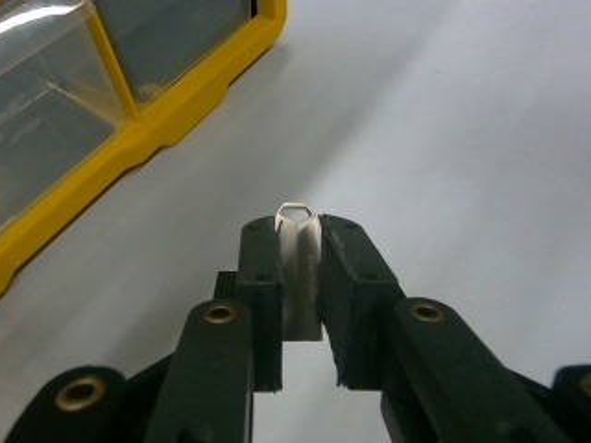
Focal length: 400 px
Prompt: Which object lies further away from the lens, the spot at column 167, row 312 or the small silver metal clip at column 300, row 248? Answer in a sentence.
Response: When the spot at column 167, row 312 and the small silver metal clip at column 300, row 248 are compared by camera distance, the farther is the spot at column 167, row 312.

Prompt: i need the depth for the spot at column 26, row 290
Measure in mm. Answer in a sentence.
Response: The z-distance from the camera to the spot at column 26, row 290 is 187 mm.

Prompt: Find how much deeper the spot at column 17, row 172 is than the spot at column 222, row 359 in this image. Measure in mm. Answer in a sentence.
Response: Behind the spot at column 222, row 359, at a greater camera distance, sits the spot at column 17, row 172, by 114 mm.

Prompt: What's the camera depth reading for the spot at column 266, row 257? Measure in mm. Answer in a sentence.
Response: From the viewpoint of this photo, the spot at column 266, row 257 is 84 mm away.

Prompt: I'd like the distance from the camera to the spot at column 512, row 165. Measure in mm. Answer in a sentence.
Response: The distance from the camera to the spot at column 512, row 165 is 233 mm.

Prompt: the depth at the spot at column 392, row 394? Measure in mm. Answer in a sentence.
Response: The spot at column 392, row 394 sits 73 mm from the camera.

